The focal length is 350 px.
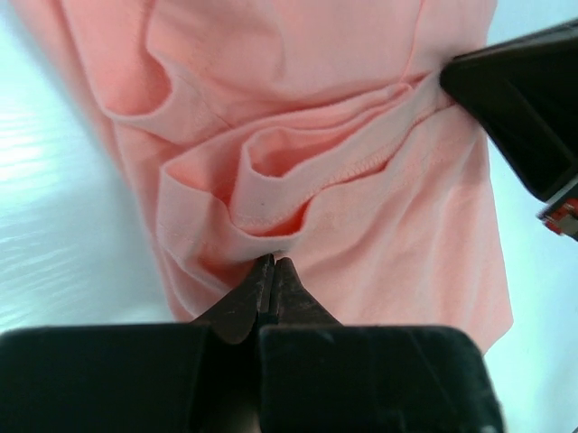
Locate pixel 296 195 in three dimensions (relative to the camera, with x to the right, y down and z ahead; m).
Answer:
(0.002, -0.009, 0.133)

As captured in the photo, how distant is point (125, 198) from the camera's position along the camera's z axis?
0.133 metres

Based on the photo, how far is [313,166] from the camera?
0.134 m

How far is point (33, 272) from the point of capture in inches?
4.84

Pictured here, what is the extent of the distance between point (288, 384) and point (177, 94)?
10.7 cm

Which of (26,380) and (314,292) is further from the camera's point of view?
(314,292)

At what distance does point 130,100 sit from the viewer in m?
0.114

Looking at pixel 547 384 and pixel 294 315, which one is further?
pixel 547 384

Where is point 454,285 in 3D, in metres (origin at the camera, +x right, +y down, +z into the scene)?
(0.097, 0.038, 0.207)

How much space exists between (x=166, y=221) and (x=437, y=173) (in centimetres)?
13.4

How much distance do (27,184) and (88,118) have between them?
2.9 cm

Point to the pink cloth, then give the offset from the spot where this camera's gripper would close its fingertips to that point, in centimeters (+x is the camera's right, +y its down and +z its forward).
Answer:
(379,234), offset (4.9, -0.9, 2.1)

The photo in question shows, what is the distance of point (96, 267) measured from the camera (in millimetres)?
133

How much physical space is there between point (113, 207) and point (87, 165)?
0.017 meters

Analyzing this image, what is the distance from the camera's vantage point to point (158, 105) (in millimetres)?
115

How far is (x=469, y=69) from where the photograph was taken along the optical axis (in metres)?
0.151

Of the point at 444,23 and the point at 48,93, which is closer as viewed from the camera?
the point at 48,93

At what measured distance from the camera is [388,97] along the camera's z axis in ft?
0.500
